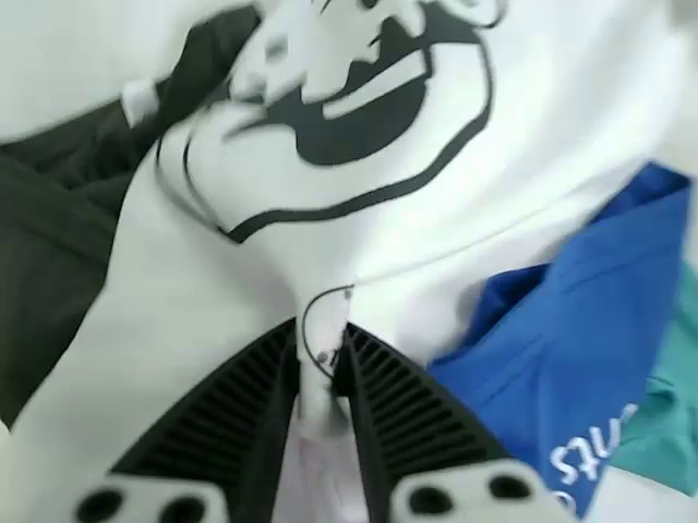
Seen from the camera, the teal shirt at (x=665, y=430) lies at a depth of 21.3 cm.
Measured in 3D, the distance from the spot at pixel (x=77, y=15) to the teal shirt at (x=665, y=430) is 32.9 cm.
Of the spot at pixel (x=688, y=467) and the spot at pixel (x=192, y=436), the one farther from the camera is the spot at pixel (x=688, y=467).
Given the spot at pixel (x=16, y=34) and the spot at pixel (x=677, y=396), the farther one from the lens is the spot at pixel (x=16, y=34).
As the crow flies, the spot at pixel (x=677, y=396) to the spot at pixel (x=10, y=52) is 35.1 cm.
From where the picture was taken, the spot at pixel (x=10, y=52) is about 24.5 cm away.
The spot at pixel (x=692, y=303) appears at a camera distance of 20.7 cm.
